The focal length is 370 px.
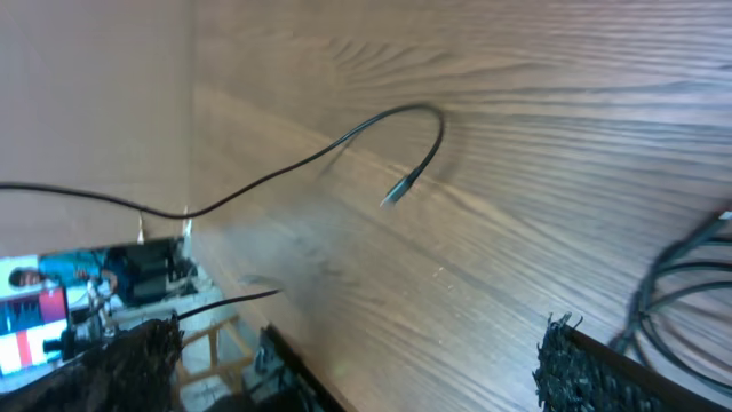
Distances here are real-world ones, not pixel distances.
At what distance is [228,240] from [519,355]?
61.1 centimetres

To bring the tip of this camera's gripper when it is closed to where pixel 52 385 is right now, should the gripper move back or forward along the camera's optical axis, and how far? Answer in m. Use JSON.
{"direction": "back", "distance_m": 0.035}

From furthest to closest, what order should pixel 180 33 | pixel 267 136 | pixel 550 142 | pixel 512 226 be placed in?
pixel 180 33 → pixel 267 136 → pixel 512 226 → pixel 550 142

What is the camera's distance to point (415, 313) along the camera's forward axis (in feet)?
1.34

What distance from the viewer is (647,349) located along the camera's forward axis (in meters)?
0.25

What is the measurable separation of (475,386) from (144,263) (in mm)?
3567

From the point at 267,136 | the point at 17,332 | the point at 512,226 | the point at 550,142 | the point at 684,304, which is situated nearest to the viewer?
the point at 684,304

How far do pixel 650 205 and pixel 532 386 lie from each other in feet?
0.59

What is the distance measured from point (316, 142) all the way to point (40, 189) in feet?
1.97

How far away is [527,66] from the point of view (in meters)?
0.29

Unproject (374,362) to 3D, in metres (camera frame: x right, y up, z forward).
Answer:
(0.015, -0.200, 0.469)

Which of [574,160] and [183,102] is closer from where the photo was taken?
[574,160]

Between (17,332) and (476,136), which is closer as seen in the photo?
(476,136)

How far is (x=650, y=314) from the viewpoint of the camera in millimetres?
251

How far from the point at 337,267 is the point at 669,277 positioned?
1.159ft

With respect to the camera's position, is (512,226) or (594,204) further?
(512,226)

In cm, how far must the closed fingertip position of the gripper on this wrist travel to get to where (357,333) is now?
41.5

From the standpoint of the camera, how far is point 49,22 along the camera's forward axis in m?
0.64

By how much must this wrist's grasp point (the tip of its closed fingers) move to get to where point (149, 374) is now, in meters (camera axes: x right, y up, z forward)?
(-0.047, -0.003, -0.013)

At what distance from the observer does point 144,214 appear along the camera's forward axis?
0.86m

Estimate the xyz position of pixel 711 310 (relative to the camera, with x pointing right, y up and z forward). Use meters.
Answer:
(0.216, -0.066, 0.228)

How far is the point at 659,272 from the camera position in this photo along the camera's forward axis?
24.4 cm

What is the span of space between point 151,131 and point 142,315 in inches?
101.28

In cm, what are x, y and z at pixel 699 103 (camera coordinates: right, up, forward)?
(20.3, 6.1, 22.1)

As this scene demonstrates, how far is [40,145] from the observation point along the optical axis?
689 millimetres

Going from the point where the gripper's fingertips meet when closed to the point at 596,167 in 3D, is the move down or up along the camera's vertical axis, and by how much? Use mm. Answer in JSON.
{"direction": "up", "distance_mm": 61}

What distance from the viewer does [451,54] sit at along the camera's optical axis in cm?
34.1
